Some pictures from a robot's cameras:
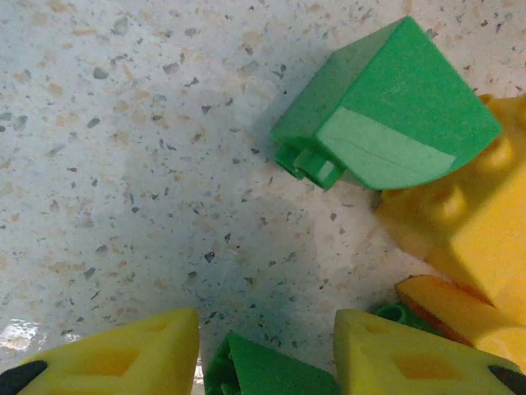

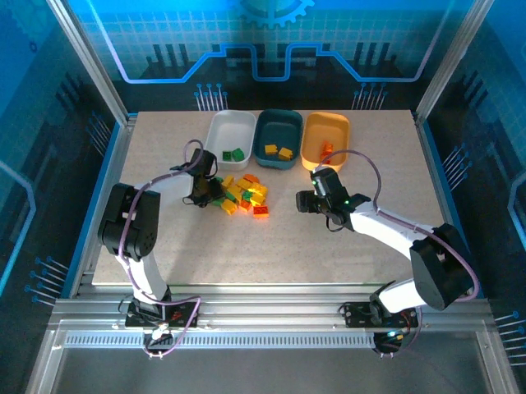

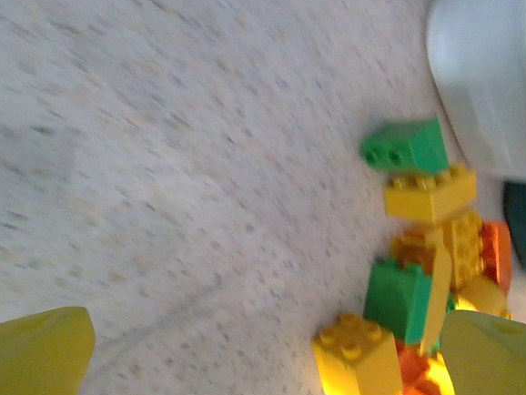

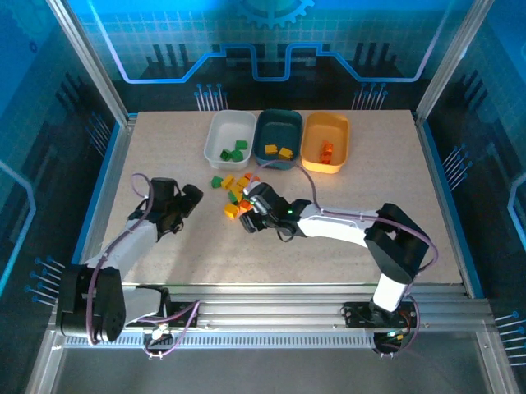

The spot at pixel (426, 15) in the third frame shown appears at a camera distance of 224 mm.
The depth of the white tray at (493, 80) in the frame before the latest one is 195 mm.
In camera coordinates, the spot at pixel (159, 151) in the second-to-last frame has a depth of 141 mm.
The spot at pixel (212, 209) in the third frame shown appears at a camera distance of 156 mm.
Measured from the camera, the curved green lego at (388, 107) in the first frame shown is 65 mm away.
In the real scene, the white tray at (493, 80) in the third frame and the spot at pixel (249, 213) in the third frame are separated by 155 mm, point to point.
